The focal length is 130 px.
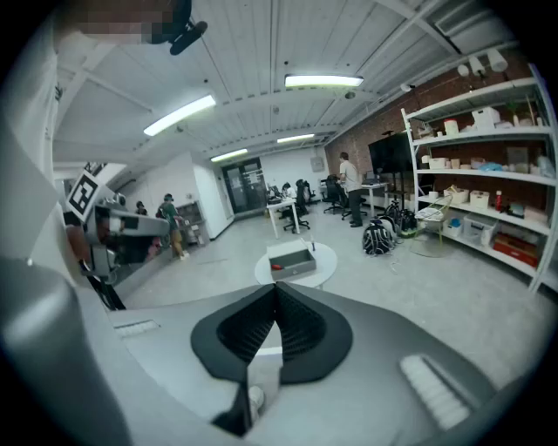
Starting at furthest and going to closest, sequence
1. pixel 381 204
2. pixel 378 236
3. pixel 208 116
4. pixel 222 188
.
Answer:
1. pixel 222 188
2. pixel 381 204
3. pixel 208 116
4. pixel 378 236

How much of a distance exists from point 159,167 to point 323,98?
4.66 metres

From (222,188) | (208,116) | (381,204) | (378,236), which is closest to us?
(378,236)

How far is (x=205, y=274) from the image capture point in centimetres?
196.7

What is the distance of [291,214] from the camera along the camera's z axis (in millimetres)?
3026

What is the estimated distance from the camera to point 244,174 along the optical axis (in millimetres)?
5091

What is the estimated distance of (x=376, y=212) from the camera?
2.77m

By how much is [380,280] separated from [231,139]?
4560 mm

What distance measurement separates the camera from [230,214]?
5093mm

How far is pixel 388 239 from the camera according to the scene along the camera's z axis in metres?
1.45

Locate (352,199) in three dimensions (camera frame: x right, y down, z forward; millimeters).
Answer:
(1514, -394, 2451)

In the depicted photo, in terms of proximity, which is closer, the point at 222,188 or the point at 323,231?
the point at 323,231

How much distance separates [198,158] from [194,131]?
123.1cm

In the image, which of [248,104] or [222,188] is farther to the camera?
[222,188]

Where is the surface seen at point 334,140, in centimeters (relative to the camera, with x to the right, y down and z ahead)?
(215.1, -296.9, 438.1)

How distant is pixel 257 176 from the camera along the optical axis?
5130 millimetres

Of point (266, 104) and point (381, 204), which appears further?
point (381, 204)

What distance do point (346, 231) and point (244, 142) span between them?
3887mm

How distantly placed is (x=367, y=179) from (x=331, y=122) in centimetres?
228.1

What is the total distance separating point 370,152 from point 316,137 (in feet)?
8.24

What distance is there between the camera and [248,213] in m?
5.38

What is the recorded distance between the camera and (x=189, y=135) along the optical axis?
241.0cm

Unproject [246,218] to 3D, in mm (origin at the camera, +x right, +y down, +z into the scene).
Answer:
(-1315, -10, 5395)
